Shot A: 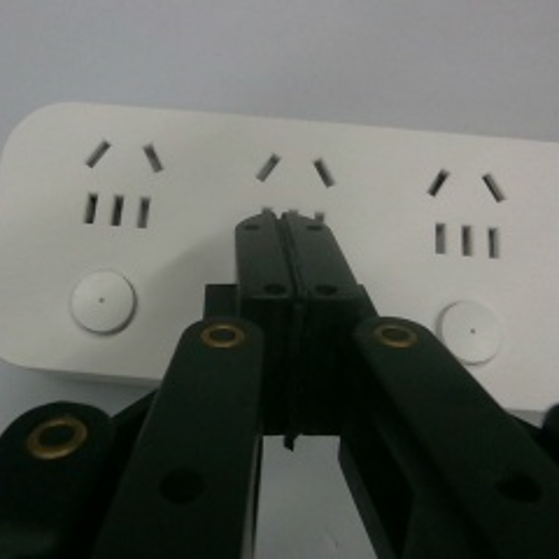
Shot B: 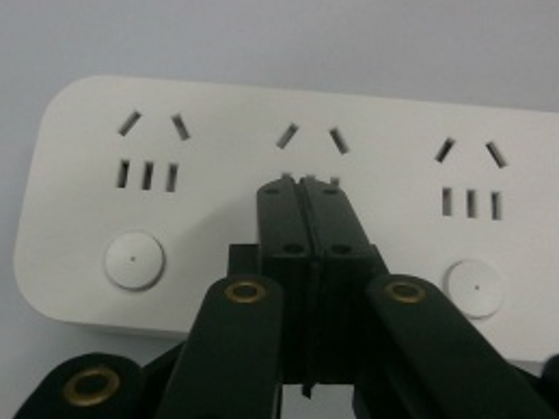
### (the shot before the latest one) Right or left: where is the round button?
left

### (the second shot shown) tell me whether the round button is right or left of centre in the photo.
left

